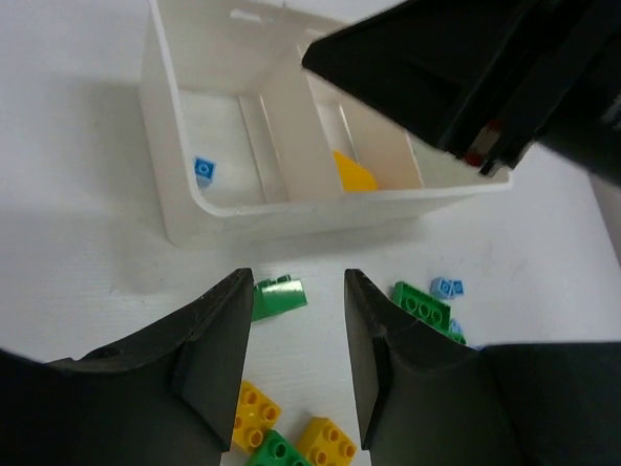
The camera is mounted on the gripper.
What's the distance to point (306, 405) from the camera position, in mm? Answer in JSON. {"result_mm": 288}
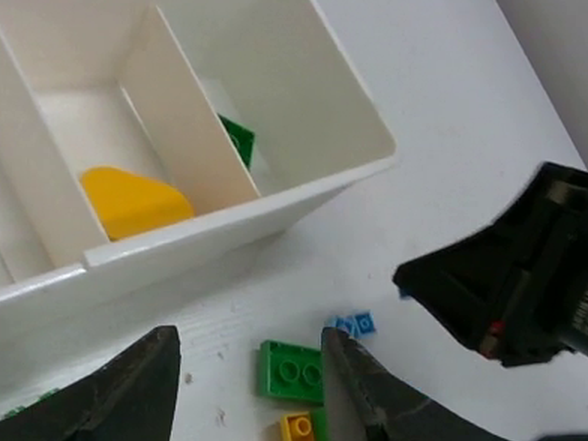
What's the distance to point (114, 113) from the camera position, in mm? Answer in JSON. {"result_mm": 352}
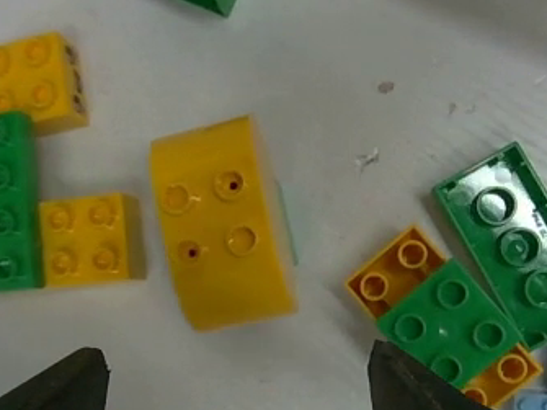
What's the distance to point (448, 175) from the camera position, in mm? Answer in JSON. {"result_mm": 233}
